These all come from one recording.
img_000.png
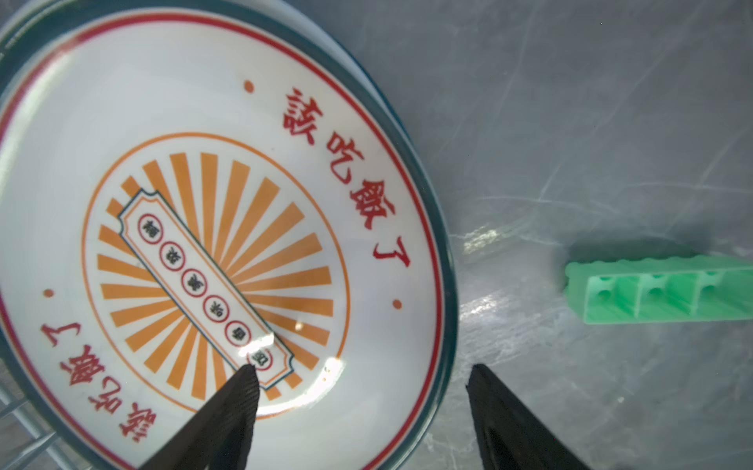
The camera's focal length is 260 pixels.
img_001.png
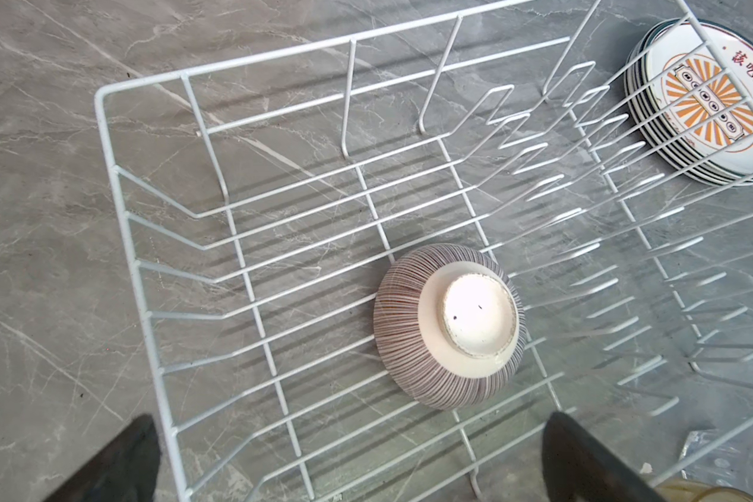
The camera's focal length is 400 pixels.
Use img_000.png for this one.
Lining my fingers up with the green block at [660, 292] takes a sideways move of 12.3cm to the right.
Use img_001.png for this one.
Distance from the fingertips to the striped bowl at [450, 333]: 16.0cm.
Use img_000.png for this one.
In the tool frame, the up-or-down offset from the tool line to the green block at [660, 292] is 1.5cm up.
